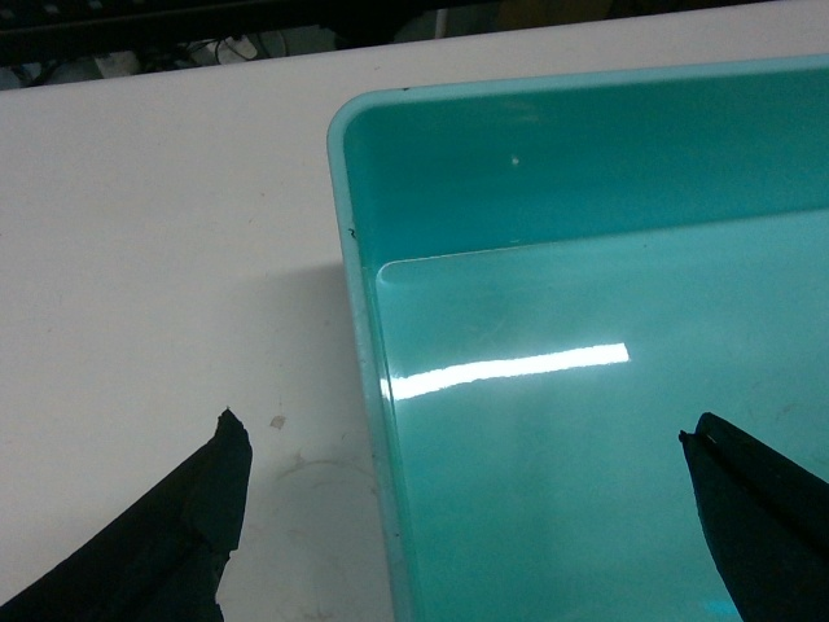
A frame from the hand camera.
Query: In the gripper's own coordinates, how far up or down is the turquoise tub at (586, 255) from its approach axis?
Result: Down by 1.0 inches.
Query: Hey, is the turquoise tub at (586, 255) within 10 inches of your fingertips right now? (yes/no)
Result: Yes.
